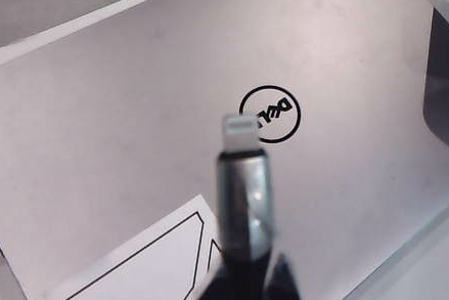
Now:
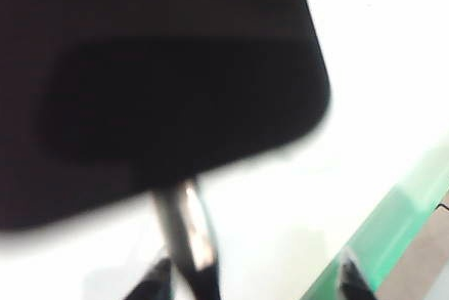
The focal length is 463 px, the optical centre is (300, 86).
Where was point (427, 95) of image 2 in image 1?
out of view
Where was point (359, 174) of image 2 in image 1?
out of view
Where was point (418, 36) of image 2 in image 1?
out of view
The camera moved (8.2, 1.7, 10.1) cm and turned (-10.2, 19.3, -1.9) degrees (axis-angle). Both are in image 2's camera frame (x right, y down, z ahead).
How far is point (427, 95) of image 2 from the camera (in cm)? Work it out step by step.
In image 1: out of view, so can't triangulate
Depth by eye ≈ 35.6 cm
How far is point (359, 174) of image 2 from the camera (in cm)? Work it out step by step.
In image 1: out of view, so can't triangulate
Depth by eye ≈ 30.6 cm
